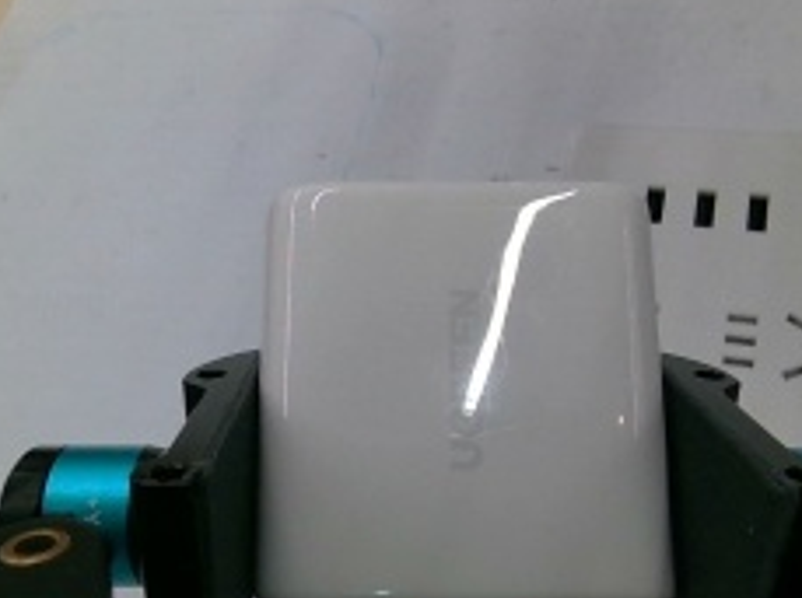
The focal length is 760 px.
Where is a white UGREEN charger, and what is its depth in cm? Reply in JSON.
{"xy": [464, 403], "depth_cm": 9.5}
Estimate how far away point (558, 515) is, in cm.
9.3
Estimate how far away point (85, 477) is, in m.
0.085
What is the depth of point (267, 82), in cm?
31.1
